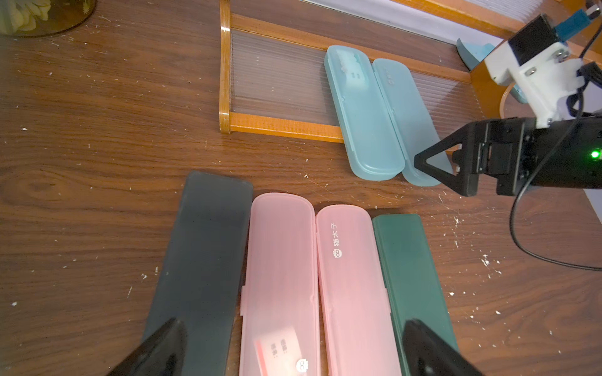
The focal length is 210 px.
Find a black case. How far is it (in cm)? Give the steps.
Location: (208, 248)
Opposite edges: (161, 268), (240, 282)
Size in pixels = sqrt((240 - 161)^2 + (282 - 268)^2) = 80 px
Real size: about 7.0 cm
Depth = focal length * real size / size in pixels = 210 * 7.0 / 80 = 18.4 cm
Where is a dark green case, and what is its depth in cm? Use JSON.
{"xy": [407, 266], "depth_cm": 25.3}
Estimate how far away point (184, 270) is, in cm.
18.9
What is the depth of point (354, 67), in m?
0.33
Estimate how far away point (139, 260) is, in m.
0.21
